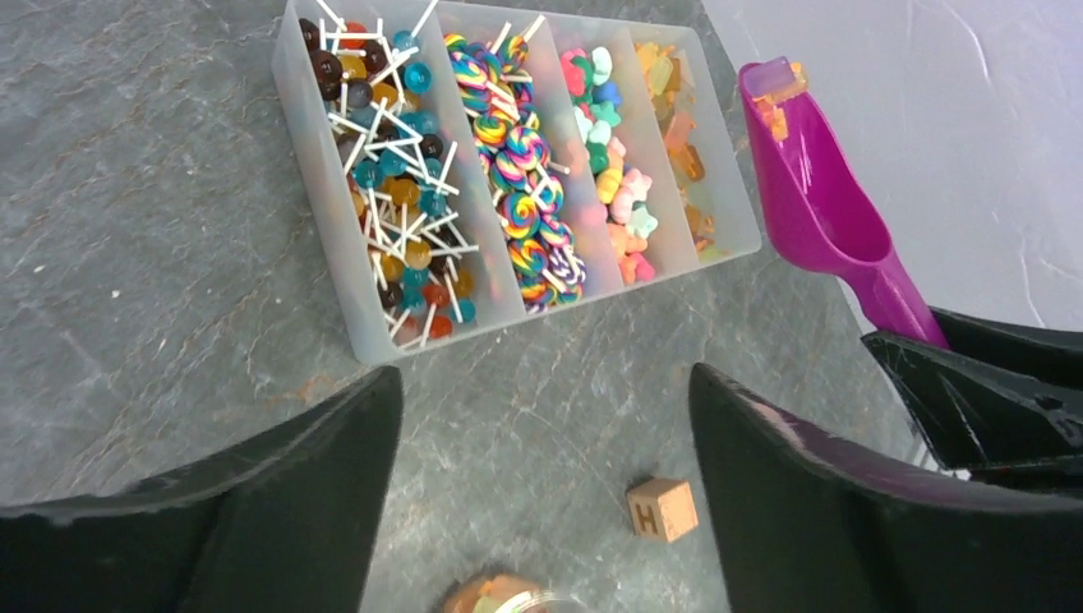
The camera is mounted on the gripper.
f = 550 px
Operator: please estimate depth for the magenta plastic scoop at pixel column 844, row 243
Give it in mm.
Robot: 300 millimetres.
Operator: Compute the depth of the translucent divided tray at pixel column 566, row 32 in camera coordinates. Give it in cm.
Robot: 34.4 centimetres.
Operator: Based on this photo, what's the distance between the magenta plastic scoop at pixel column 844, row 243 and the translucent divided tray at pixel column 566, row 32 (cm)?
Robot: 20.8 centimetres.
